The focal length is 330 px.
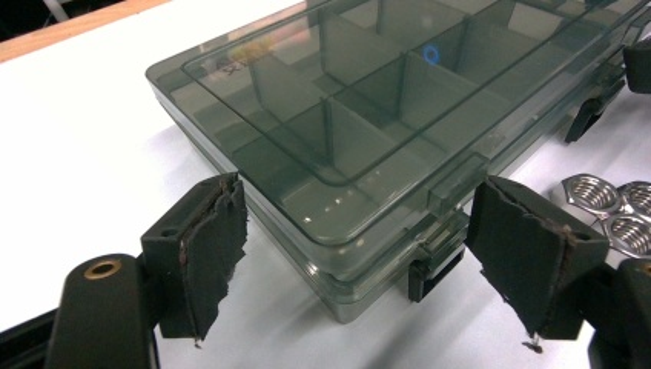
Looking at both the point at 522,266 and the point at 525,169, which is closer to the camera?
the point at 522,266

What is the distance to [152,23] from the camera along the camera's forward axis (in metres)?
0.27

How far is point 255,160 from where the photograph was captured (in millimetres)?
116

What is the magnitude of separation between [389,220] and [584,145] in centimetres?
13.6

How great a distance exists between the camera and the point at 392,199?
0.10 metres

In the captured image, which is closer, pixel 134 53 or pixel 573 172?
pixel 573 172

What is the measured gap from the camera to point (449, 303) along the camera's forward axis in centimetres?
12.3

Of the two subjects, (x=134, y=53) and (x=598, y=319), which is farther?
(x=134, y=53)

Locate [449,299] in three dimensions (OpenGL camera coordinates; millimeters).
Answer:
(46, -42, -124)

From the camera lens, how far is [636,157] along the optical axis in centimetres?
16.0

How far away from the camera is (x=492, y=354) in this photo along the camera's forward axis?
11.1 centimetres

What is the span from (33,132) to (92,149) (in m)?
0.05

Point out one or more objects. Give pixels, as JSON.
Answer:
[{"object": "small blue ring", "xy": [432, 53]}]

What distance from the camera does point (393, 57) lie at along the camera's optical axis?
153mm

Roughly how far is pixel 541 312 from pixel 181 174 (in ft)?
0.52

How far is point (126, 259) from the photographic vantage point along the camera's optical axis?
0.216ft

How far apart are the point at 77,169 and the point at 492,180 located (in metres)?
0.20

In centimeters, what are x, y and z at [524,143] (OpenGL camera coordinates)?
(7.5, 1.6, -12.6)
